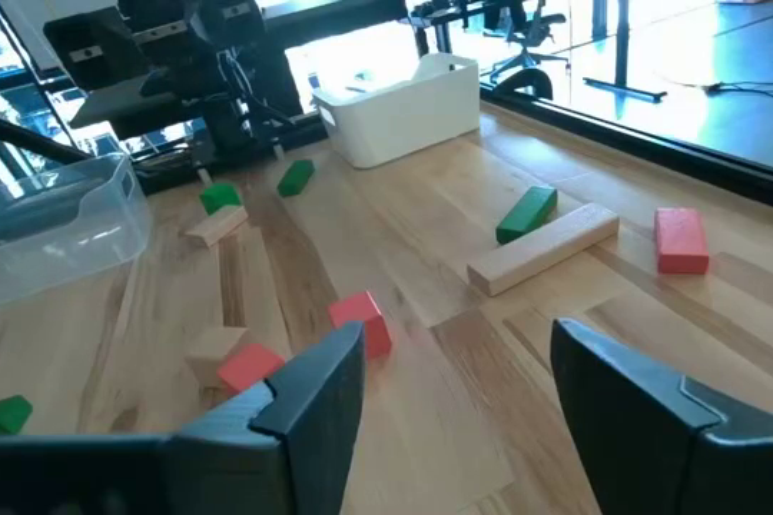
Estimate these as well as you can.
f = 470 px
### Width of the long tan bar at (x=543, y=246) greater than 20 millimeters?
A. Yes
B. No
A.

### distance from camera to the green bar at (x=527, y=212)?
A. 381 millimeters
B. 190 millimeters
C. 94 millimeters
A.

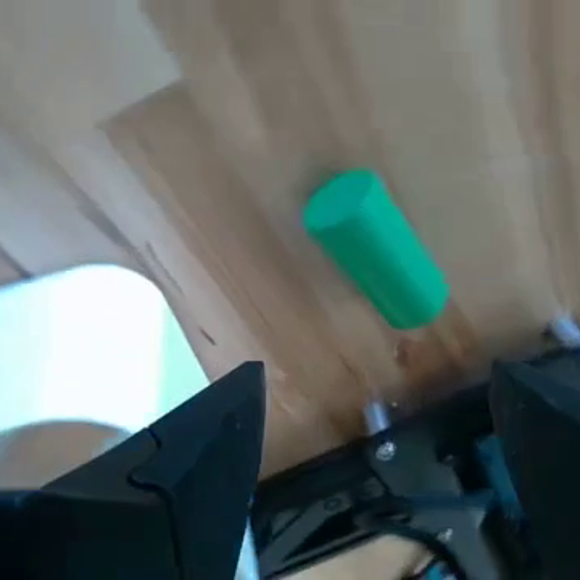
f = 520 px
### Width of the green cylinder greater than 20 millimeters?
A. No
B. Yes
B.

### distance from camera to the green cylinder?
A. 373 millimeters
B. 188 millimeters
B.

